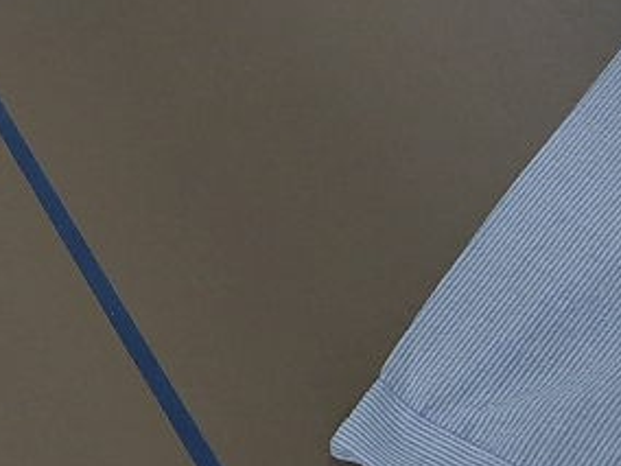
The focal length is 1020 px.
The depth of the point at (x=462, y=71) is 21 inches.
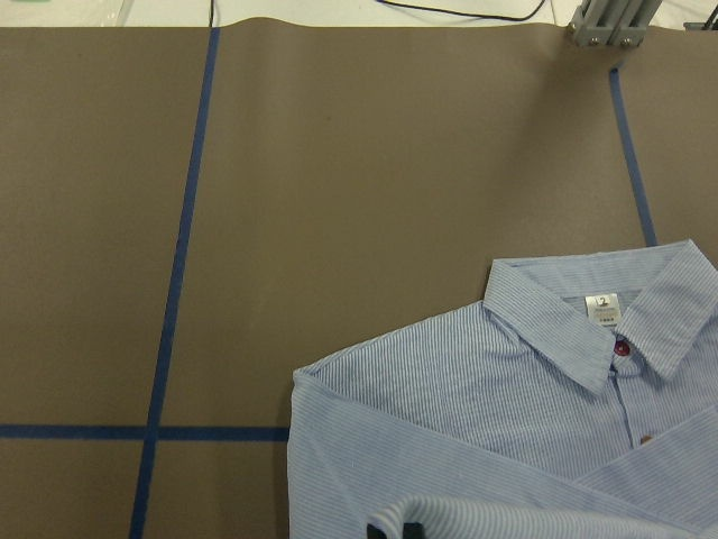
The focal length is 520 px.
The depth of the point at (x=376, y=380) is 15 inches.
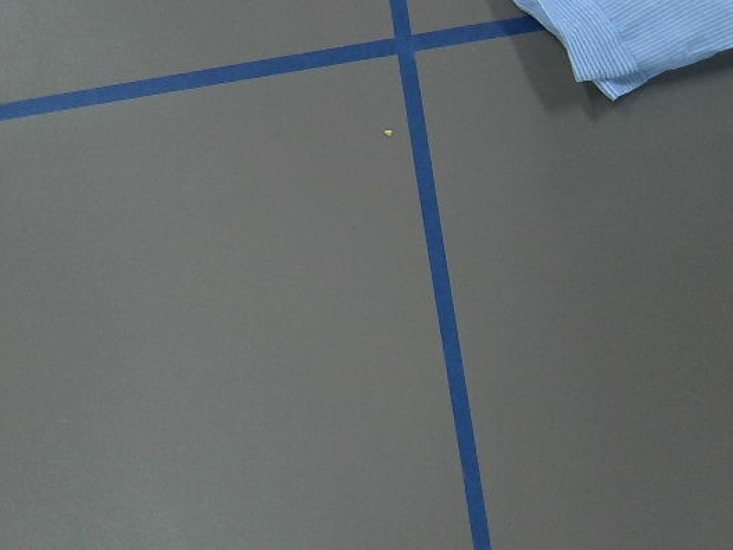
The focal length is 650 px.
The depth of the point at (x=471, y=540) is 15 inches.
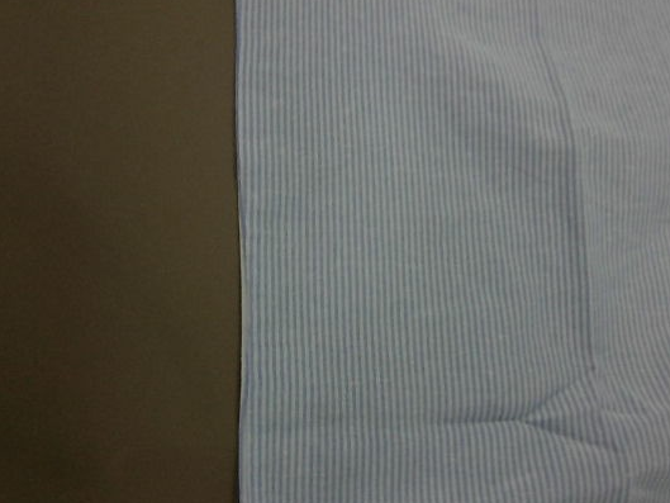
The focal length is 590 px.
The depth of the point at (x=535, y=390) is 8 inches.
